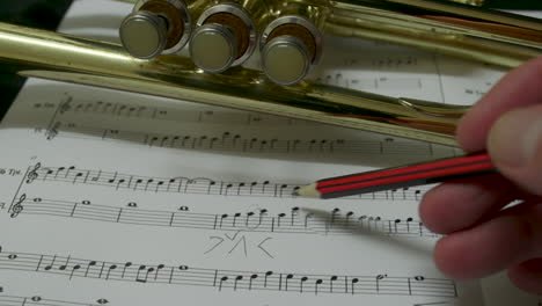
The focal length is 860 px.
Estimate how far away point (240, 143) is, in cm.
35.1
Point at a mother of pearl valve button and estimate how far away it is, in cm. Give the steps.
Pixel: (213, 48)
Opposite edges: (205, 24), (220, 71)
Span in pixels = sqrt((220 - 205)^2 + (71 - 24)^2) = 49 px
Physical span: about 1.7 cm
Depth = focal length * physical span / span in pixels = 860 * 1.7 / 49 = 29.8 cm
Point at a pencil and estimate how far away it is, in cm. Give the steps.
Pixel: (398, 177)
Opposite edges: (297, 194), (491, 164)
Span in pixels = sqrt((491 - 297)^2 + (194 - 164)^2) = 196 px
Physical span: about 6.2 cm
Depth = focal length * physical span / span in pixels = 860 * 6.2 / 196 = 27.2 cm
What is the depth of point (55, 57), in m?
0.338
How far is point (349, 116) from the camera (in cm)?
32.5
